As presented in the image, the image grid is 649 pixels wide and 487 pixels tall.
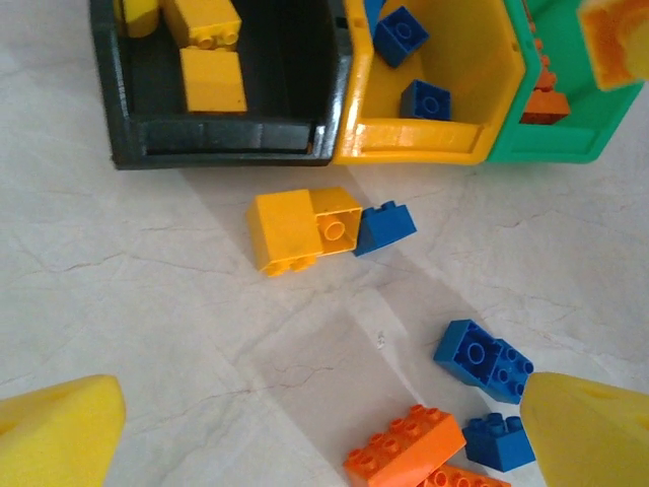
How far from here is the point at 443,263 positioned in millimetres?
289

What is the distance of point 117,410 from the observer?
91 mm

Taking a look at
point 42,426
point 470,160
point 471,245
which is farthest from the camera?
point 471,245

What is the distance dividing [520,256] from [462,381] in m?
0.116

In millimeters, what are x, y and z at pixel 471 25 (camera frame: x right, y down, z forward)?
(106, -152, 274)

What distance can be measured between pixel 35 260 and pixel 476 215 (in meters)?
0.291

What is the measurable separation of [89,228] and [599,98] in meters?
0.379

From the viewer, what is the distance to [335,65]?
8.13 inches

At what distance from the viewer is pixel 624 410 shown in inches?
2.76

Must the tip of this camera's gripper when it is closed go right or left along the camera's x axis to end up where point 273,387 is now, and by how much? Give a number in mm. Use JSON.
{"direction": "left", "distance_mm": 27}

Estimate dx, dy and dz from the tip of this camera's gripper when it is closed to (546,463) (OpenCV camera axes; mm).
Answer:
(48, 12, -8)

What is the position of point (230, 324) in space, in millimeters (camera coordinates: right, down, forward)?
(-50, 45, 228)

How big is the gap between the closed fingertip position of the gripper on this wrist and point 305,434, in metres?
0.154

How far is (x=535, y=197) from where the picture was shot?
0.339m

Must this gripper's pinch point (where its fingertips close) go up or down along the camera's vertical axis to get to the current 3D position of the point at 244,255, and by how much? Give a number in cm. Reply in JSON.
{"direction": "up", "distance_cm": 2.9}

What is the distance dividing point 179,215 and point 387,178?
0.146 metres

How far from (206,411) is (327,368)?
0.073 m

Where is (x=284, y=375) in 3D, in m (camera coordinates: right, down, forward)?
(-0.020, 0.076, 0.231)

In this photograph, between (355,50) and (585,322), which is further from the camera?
(585,322)

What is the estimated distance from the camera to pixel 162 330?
0.704 ft

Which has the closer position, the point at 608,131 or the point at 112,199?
the point at 112,199

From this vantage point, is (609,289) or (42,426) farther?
(609,289)

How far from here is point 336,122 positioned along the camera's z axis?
0.225m

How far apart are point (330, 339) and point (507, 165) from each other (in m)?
0.217

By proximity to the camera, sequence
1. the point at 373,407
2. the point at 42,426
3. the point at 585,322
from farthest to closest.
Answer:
the point at 585,322
the point at 373,407
the point at 42,426

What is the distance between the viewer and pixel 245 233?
243 millimetres

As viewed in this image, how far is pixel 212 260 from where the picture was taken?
0.233 metres
